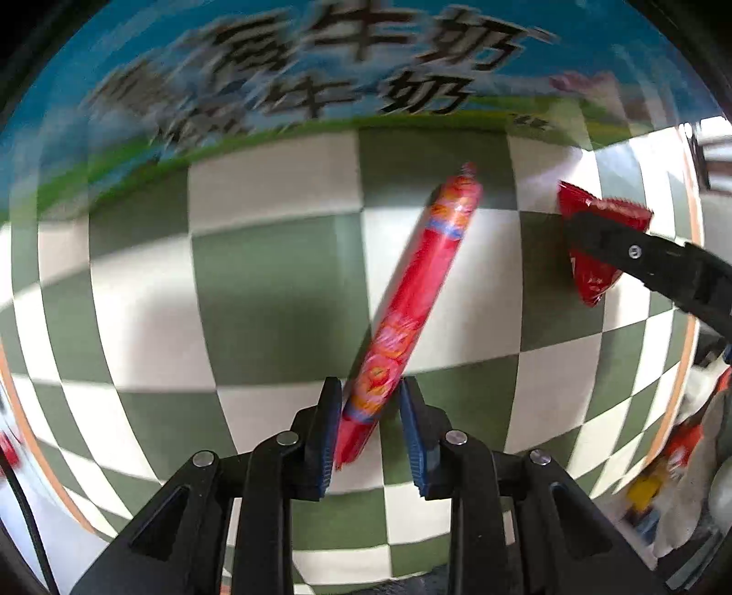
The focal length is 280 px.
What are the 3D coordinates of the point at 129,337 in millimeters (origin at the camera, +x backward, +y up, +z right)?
(-119, -15, -138)

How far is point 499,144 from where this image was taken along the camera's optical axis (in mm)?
115

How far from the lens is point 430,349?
13.7cm

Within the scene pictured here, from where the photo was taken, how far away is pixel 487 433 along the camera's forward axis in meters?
0.148

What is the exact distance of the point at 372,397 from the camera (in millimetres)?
123

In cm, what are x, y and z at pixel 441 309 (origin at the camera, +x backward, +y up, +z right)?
(-13.4, 0.1, 3.5)

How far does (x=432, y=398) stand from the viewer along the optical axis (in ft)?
0.467

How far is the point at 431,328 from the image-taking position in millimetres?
135

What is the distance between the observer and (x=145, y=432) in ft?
0.425

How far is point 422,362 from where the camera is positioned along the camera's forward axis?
0.455 ft

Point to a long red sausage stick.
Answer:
[412,316]
